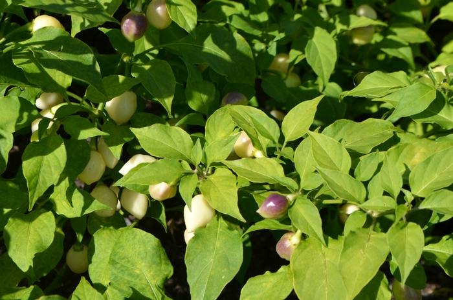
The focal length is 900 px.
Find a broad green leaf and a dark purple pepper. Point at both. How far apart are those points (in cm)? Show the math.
Broad green leaf: pixel (57, 58), depth ≈ 61.4 cm
Dark purple pepper: pixel (274, 207), depth ≈ 59.0 cm
Difference in the image plane ≈ 17.8 cm
Depth difference = 61.4 - 59.0 = 2.4 cm
Straight-line distance = sqrt(difference in the image plane^2 + depth difference^2) = sqrt(17.8^2 + 2.4^2) = 18.0 cm
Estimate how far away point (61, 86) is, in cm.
65.1
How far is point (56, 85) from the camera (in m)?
0.649
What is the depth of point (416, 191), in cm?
58.8
